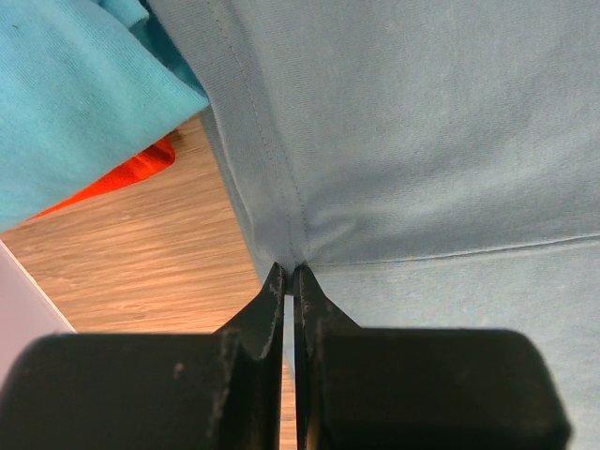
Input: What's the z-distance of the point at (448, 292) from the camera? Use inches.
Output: 6.4
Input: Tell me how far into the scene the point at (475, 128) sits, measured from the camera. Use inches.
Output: 4.9
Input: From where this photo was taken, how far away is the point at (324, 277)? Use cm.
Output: 17.1
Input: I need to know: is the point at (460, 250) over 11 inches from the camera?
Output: No
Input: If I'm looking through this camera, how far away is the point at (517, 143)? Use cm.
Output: 12.6
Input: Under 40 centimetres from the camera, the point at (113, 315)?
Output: Yes
